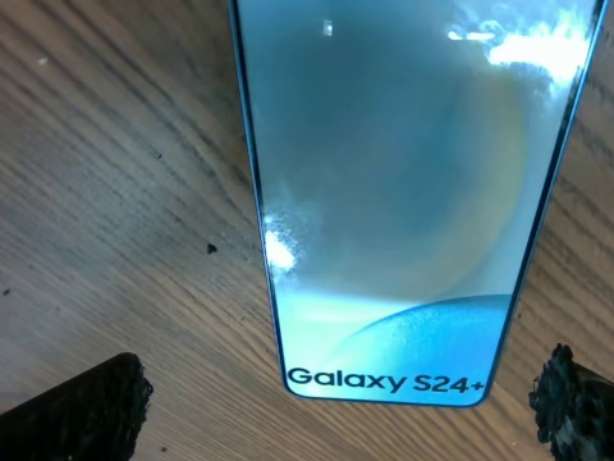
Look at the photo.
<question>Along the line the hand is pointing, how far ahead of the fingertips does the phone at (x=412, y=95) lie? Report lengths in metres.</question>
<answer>0.024</answer>
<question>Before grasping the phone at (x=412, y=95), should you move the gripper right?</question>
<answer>Yep</answer>
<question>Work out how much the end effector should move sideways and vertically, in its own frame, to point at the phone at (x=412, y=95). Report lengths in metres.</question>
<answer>0.015 to the right, then 0.059 up</answer>
